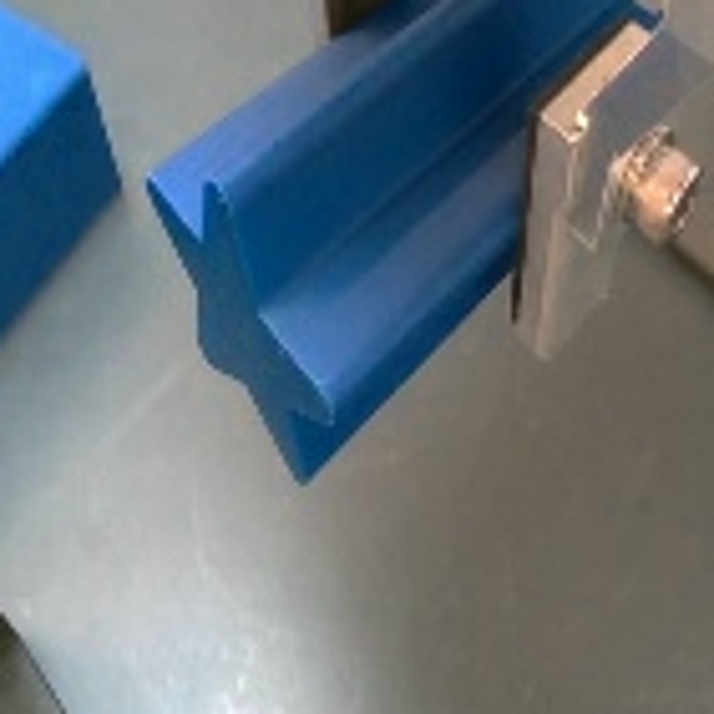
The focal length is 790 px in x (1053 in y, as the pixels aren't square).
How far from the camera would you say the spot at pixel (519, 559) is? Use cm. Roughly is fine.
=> 26
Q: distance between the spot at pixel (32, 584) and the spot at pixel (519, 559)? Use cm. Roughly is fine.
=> 16
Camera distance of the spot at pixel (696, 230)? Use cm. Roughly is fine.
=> 31
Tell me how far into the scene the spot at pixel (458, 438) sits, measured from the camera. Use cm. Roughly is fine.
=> 28
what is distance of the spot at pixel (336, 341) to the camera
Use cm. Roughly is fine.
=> 11
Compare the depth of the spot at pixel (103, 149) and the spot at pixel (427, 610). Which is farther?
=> spot at pixel (103, 149)
